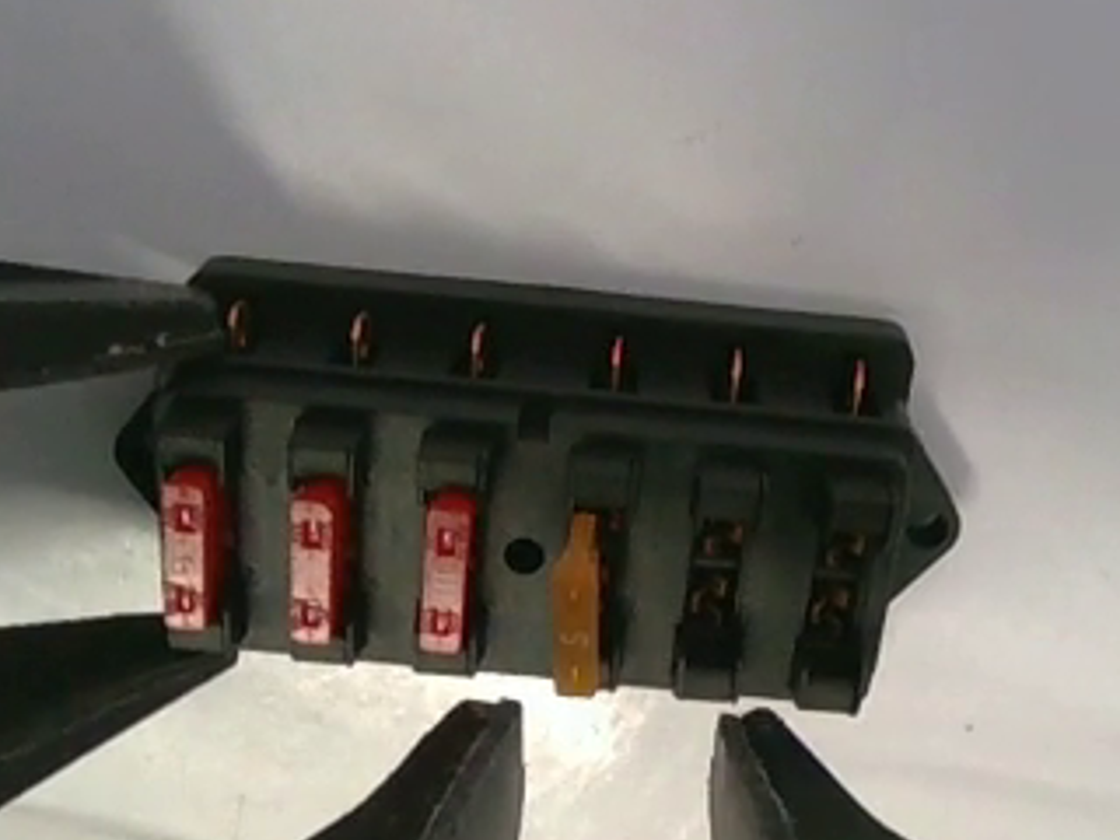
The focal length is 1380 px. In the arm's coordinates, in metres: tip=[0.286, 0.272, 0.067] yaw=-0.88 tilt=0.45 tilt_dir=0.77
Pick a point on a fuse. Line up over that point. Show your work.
Fuse: at (323, 540)
Spot straight below the gripper: (601, 641)
Gap right in the picture ≈ -0.033 m
Gap up in the picture ≈ 0.014 m
Picture right, in the arm's axes = (cos(yaw), sin(yaw)) = (cos(-0.88), sin(-0.88)) = (0.637, -0.771)
Picture up, in the arm's axes = (-sin(yaw), cos(yaw)) = (0.771, 0.637)
Move = gap right × picture right + gap up × picture up = -0.033 × (0.637, -0.771) + 0.014 × (0.771, 0.637) = (-0.010, 0.034) m
Target = tip + move = (0.286, 0.272) + (-0.010, 0.034) = (0.276, 0.306) m
Length of the move = √((-0.010)² + 0.034²) = 0.035 m
Lined up to begin with (within 0.02 m)? 0.035 ≥ 0.02, so no
